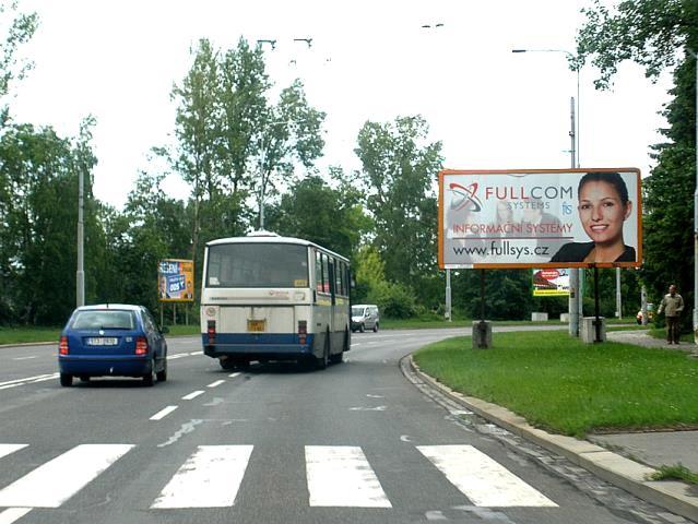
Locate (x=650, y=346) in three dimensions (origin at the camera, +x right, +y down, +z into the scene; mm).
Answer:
(8653, 2430, 29859)

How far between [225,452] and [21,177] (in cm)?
5444

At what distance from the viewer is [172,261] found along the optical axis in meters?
56.8

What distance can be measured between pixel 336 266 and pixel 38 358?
8.93 m

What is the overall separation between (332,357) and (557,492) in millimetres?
21351

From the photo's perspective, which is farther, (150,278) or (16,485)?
(150,278)

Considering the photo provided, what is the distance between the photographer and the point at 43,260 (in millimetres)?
59906

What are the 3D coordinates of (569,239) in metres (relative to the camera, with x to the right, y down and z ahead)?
(6.42, -0.65, 30.27)

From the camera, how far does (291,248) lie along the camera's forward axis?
23562mm

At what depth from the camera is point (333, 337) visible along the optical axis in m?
26.5

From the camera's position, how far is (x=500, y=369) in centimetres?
2028

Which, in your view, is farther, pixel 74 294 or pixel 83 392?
pixel 74 294

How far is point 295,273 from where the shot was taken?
915 inches

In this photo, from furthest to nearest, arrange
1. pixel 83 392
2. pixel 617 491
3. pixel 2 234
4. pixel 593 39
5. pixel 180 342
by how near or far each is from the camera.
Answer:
pixel 2 234 → pixel 180 342 → pixel 593 39 → pixel 83 392 → pixel 617 491

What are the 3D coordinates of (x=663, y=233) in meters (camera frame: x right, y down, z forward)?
(10.19, -0.94, 33.69)

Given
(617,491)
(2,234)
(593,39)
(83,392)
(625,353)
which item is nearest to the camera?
(617,491)

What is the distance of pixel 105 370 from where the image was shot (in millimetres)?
18188

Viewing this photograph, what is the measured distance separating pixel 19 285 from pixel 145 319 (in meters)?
44.0

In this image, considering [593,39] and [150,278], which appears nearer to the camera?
[593,39]

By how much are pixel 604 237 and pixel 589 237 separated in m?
0.46

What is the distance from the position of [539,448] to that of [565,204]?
2065 cm

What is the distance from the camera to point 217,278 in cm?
2347

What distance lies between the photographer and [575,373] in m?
18.4
